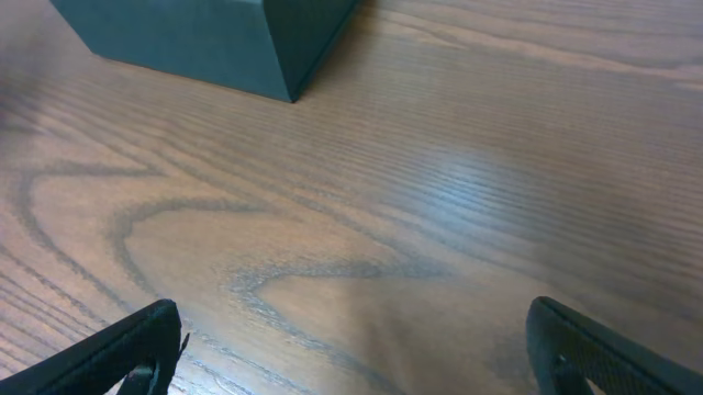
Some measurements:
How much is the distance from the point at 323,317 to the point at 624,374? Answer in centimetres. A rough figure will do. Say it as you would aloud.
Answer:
Fourteen centimetres
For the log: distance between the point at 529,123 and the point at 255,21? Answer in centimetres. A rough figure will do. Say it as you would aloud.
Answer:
Eighteen centimetres
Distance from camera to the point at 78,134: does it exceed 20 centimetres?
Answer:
Yep
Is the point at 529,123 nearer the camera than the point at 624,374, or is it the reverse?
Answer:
The point at 624,374
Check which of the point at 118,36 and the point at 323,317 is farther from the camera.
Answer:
The point at 118,36
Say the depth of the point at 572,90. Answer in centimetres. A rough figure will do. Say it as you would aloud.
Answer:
Twenty-four centimetres
